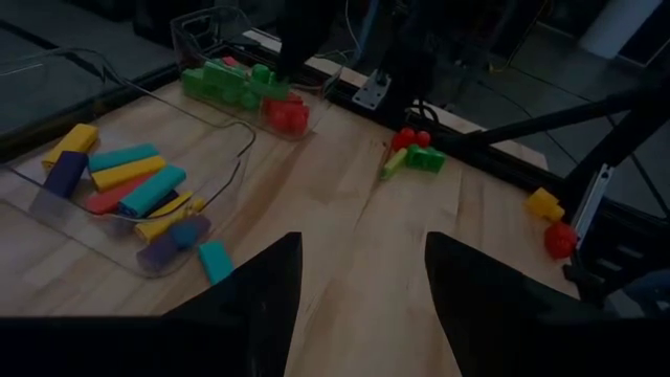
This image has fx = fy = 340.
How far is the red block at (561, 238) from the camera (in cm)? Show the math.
Actual span ≈ 5.7 cm
Opposite edges: (561, 222), (561, 258)
Span in the image = 258 - 222 = 36 px
Distance from the camera = focal length · actual span / span in the image = 340 · 5.7 / 36 = 53.8 cm
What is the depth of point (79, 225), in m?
0.348
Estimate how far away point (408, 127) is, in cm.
66.7
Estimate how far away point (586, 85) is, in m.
3.916
